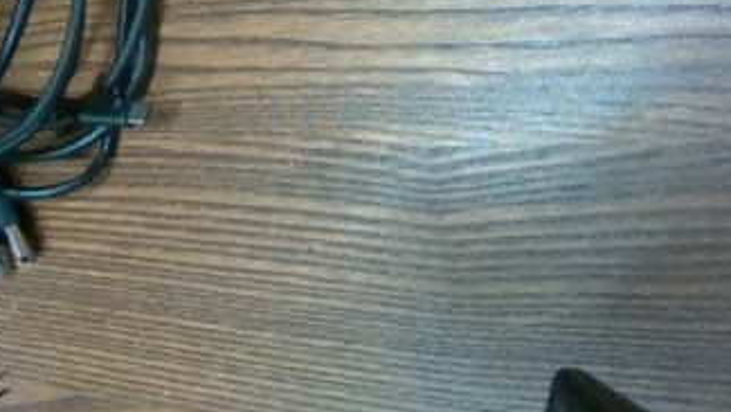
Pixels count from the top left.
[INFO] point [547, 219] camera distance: 21 cm
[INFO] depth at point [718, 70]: 19 cm
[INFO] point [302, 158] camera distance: 23 cm
